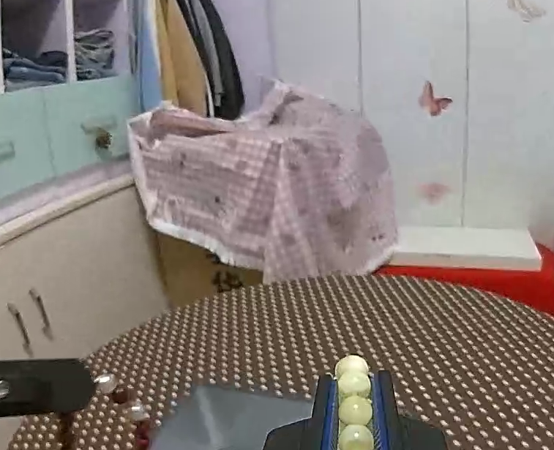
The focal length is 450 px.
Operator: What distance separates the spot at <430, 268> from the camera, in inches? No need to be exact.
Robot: That's 58 inches.
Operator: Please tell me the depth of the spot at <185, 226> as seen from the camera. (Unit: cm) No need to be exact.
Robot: Somewhere near 121 centimetres.
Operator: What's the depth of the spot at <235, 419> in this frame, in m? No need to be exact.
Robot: 0.29 metres, roughly.
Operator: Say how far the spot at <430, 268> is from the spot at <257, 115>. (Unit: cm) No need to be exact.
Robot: Looks like 84 centimetres.
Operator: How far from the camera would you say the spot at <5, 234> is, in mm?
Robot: It's 849 millimetres away.
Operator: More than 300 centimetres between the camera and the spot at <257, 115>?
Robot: no
